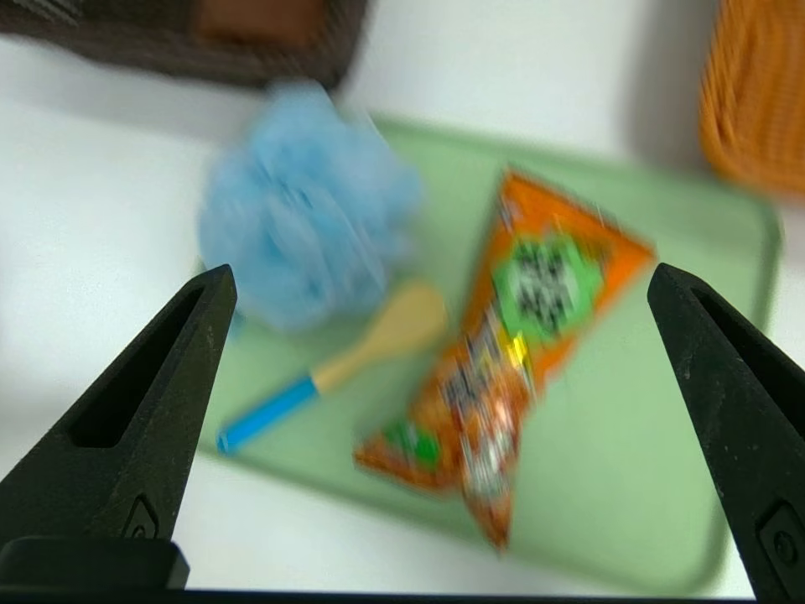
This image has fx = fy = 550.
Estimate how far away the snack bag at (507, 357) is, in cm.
34.8
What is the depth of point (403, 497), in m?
0.359
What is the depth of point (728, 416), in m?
0.088
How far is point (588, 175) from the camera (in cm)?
38.3
